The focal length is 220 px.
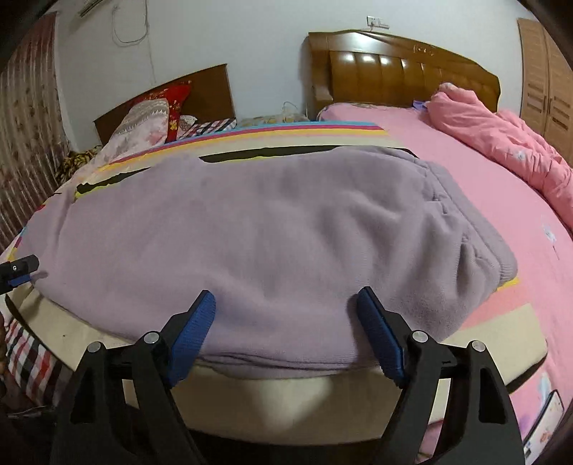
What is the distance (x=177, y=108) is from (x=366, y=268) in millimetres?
1665

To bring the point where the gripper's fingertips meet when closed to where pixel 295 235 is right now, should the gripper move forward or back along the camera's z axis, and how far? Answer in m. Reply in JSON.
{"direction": "forward", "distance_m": 0.028}

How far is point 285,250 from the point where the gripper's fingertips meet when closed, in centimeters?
3.4

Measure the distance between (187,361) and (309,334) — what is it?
61 mm

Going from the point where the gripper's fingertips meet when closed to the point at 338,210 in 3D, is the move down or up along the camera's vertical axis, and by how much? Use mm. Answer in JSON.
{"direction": "up", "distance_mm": 57}

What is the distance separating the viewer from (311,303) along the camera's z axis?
120 millimetres

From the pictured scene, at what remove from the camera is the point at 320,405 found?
0.282 feet

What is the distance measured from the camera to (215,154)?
1.208 ft

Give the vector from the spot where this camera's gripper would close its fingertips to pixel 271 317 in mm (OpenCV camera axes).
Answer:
(-10, 6, -16)

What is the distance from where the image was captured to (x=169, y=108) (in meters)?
1.152

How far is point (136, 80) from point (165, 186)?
6.328ft

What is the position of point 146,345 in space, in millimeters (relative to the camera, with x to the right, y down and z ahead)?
(-51, 39, 62)

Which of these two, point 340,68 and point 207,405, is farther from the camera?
point 340,68

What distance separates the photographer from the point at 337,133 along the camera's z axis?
40.4cm

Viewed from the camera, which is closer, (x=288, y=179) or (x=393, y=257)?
(x=393, y=257)

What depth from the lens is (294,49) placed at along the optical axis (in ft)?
3.762

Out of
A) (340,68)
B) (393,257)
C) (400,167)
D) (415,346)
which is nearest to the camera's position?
(415,346)

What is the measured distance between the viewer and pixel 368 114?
956 mm

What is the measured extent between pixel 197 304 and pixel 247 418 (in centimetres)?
6.5

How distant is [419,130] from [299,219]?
913 mm

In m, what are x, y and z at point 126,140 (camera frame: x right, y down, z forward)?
(-1.090, -0.654, 1.099)

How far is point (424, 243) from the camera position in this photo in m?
0.125

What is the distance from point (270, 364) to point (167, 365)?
5.4cm

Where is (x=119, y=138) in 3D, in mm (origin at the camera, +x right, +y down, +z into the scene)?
(-1201, -708, 1130)

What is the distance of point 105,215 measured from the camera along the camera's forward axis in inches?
8.90

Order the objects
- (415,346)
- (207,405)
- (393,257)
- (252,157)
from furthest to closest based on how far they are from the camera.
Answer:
1. (252,157)
2. (393,257)
3. (207,405)
4. (415,346)

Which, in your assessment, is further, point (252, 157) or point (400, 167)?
point (252, 157)
